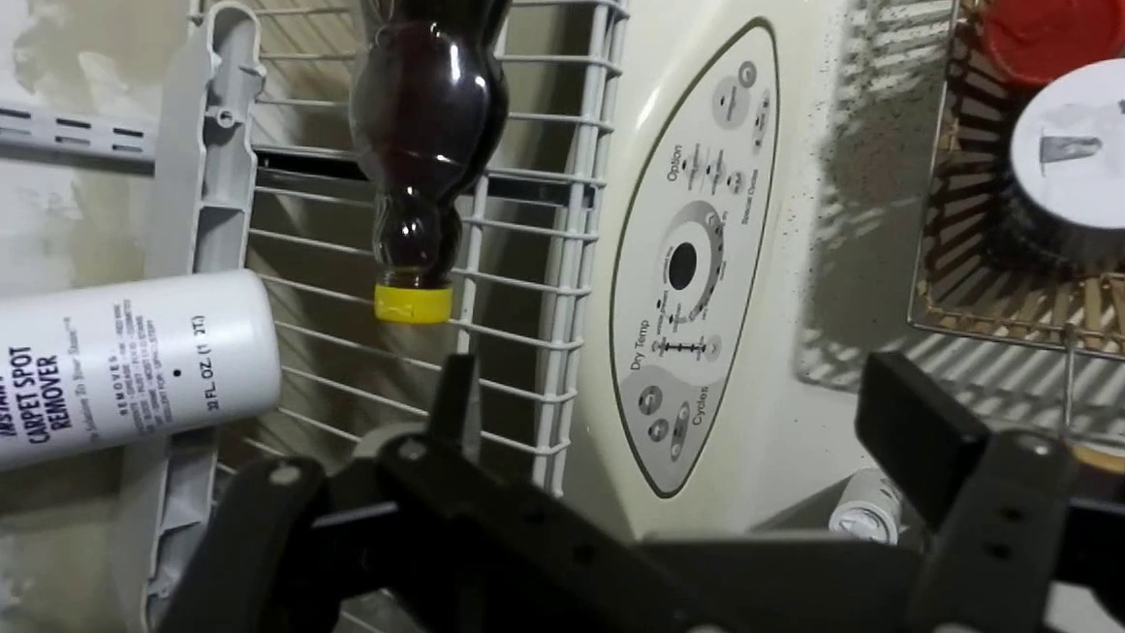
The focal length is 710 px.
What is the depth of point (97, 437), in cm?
33.4
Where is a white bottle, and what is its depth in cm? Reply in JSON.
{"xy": [72, 372], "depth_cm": 31.7}
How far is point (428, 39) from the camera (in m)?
0.29
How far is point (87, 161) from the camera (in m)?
0.44
